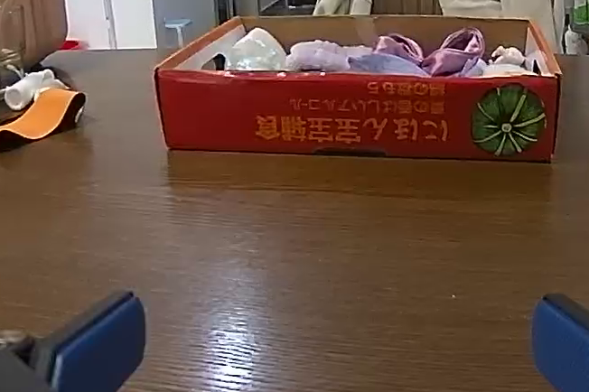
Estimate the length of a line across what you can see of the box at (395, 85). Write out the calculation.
Physical size ≈ 32.2 cm
Edges: (155, 78), (559, 91)
Size in pixels = √((559 − 155)² + (91 − 78)²) = 404 px
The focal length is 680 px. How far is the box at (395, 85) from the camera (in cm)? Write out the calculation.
Depth = focal length × physical size ÷ size in pixels = 680 × 32.2 ÷ 404 = 54.2 cm
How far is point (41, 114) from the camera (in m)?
0.631
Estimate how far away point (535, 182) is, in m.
0.484
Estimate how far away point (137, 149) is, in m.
0.571
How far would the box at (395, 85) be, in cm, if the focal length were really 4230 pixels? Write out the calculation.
Depth = focal length × physical size ÷ size in pixels = 4230 × 32.2 ÷ 404 = 337.1 cm
